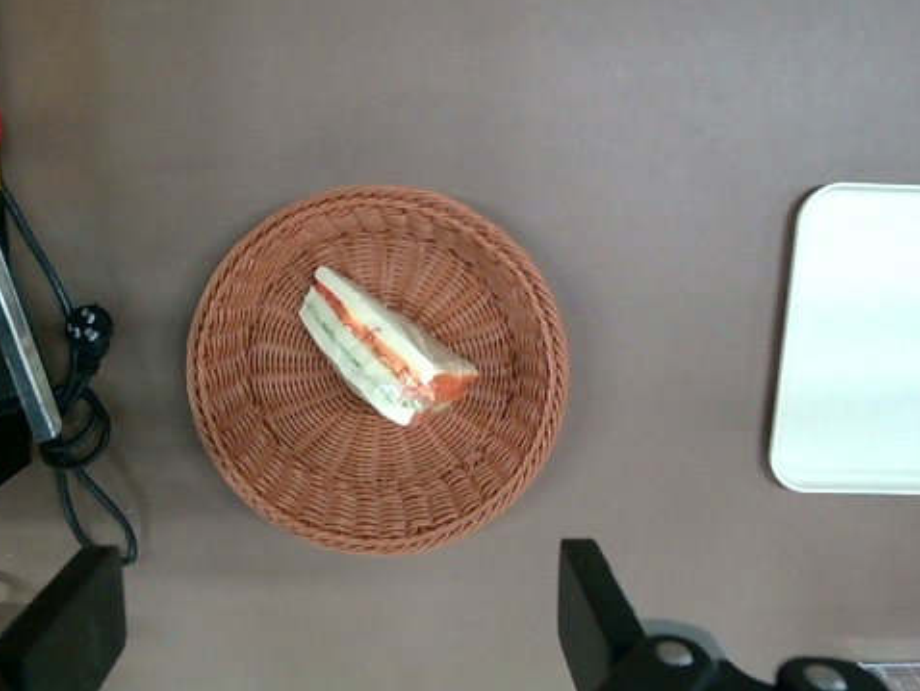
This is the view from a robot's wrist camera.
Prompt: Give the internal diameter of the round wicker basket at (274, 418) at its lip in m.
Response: roughly 0.274 meters

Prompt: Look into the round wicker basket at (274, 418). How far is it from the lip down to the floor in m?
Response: roughly 0.044 meters

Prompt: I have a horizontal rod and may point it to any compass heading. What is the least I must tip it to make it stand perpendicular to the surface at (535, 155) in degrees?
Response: roughly 90 deg

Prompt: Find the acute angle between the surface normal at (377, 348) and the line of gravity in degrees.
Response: roughly 40 deg

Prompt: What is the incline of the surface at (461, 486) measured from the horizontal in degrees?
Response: roughly 48 deg

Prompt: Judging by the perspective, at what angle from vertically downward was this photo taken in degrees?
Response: roughly 13 deg

